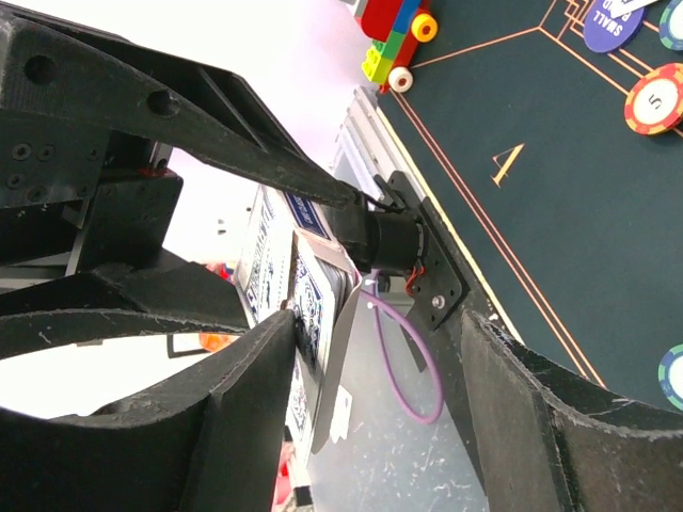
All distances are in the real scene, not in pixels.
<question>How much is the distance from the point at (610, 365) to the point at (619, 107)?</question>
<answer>~18.1 cm.</answer>
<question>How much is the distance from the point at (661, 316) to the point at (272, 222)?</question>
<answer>~25.2 cm.</answer>
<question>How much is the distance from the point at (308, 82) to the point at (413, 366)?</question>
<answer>~42.4 cm.</answer>
